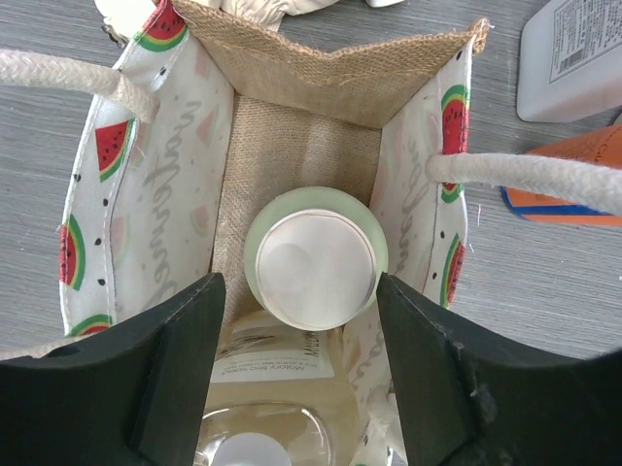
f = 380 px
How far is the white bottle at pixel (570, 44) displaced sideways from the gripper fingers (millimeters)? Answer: 162 millimeters to the right, roughly.
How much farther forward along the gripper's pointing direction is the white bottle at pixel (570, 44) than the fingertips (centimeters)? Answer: Approx. 15.3 centimeters.
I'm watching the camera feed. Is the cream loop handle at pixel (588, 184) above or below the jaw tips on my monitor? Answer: The cream loop handle at pixel (588, 184) appears above the jaw tips in the picture.
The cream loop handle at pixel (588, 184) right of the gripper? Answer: Yes
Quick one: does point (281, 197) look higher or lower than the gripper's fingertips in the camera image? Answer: Point (281, 197) is higher in the camera image.
